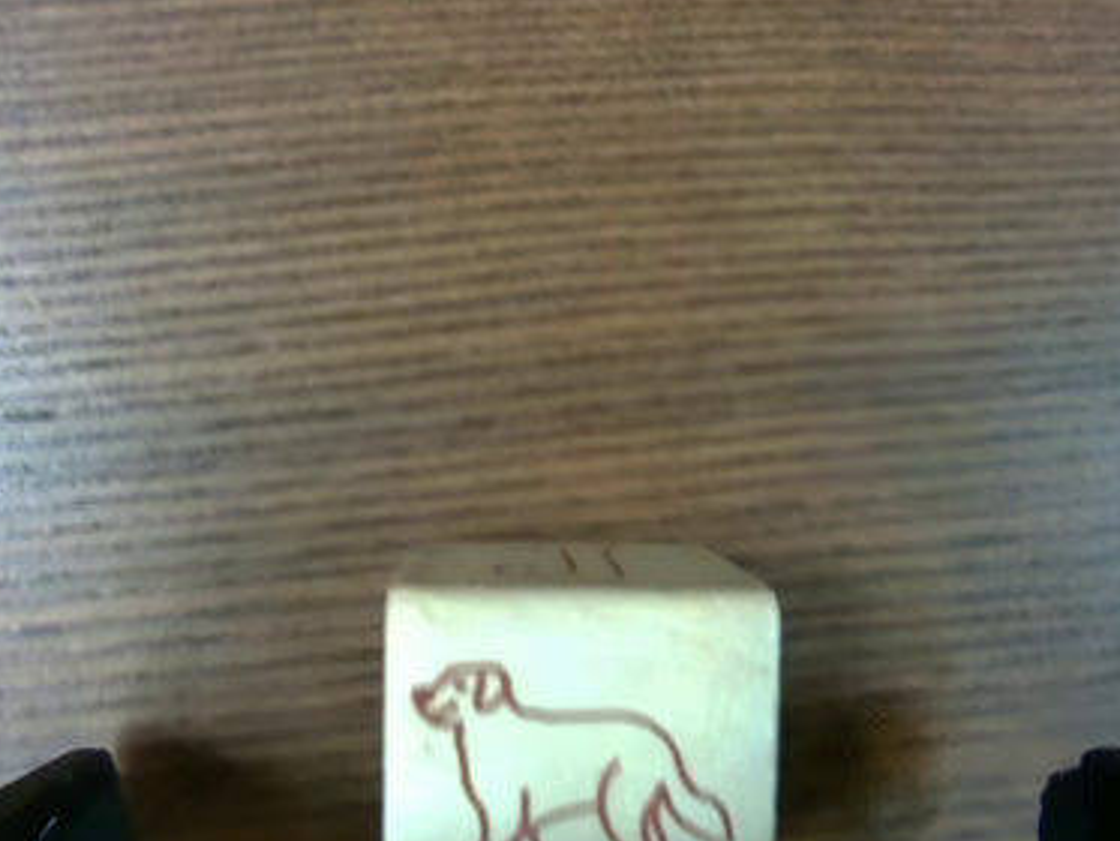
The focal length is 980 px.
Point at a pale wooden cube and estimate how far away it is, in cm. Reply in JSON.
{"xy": [584, 653], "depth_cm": 7.5}
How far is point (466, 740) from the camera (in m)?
0.073
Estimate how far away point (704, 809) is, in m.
0.076
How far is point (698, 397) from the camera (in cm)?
10.5
